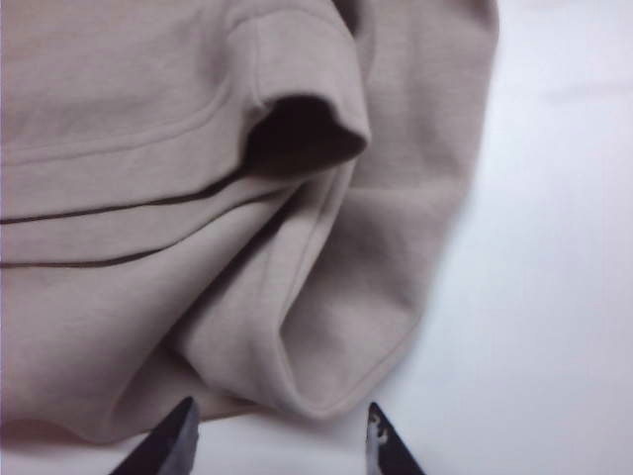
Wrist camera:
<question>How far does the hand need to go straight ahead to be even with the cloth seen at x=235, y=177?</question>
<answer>Close to 1.9in.</answer>
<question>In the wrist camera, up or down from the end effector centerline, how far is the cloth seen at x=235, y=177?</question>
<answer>I'd say 1.3in up.</answer>
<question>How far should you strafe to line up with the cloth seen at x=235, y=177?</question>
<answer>From here, 0.6in to the left.</answer>
